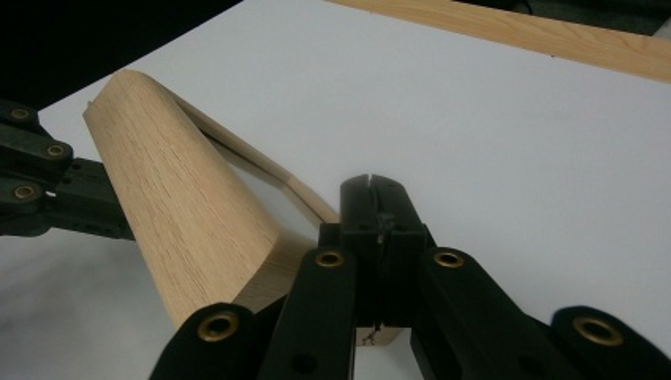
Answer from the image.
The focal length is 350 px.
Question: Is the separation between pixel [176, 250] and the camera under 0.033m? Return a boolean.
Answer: False

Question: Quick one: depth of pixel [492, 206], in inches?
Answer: Maybe 8.1in.

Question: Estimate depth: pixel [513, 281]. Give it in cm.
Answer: About 17.6cm.

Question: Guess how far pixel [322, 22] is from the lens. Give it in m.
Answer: Close to 0.398m.

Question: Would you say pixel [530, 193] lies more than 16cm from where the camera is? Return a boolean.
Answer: True

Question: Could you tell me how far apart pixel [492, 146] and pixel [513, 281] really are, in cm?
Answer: Estimated: 9.8cm.

